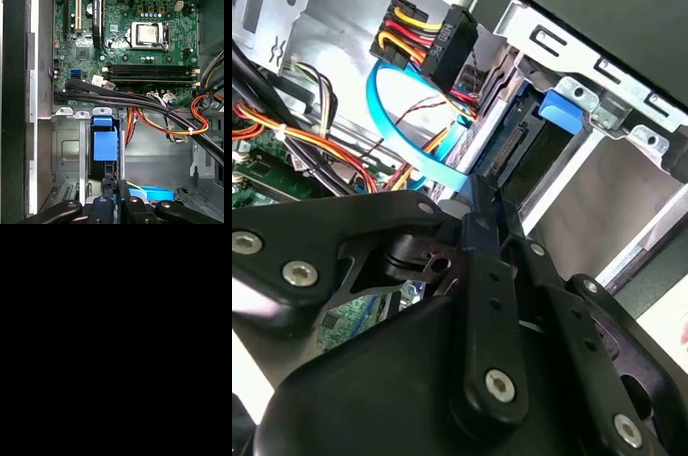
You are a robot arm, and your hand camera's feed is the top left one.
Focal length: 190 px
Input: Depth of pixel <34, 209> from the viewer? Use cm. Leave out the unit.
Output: 14.9
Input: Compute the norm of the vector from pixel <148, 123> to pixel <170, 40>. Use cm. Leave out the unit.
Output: 16.1
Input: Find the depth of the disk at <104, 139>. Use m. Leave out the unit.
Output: 0.165
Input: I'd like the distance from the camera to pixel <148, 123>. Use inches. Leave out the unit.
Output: 9.8
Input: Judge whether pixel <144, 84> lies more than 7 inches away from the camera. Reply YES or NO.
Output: YES
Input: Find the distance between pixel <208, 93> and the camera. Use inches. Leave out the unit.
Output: 12.0
